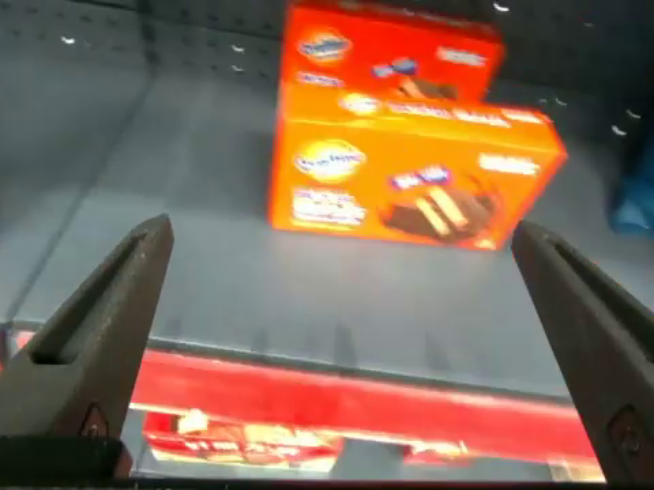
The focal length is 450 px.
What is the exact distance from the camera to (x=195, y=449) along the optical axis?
55.4cm

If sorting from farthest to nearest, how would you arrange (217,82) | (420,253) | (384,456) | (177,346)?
(384,456)
(217,82)
(420,253)
(177,346)

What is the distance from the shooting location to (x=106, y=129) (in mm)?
393

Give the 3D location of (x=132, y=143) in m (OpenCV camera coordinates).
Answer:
(-0.169, -0.089, 0.386)

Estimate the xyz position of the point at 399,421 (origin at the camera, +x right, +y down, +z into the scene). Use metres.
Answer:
(0.047, 0.113, 0.287)

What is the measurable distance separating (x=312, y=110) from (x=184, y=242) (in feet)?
0.440

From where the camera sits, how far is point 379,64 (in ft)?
1.341

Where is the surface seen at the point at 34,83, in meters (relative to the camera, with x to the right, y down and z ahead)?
(-0.282, -0.156, 0.422)

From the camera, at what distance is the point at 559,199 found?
0.414m

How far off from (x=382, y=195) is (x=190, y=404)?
19.0 centimetres

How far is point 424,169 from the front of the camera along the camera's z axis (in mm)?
299

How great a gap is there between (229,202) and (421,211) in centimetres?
15.0

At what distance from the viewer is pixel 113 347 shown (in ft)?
0.278

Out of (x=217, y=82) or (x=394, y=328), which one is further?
(x=217, y=82)

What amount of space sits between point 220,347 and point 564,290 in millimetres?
221

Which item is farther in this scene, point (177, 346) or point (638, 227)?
point (638, 227)

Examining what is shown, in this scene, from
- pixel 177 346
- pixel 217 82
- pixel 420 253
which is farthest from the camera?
pixel 217 82

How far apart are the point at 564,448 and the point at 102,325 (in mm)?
315

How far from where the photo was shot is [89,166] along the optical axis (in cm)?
36.2

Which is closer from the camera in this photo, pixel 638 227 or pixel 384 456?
pixel 638 227

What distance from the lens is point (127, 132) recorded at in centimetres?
39.4

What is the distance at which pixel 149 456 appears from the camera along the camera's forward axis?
58.8 cm

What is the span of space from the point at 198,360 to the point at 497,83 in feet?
1.299
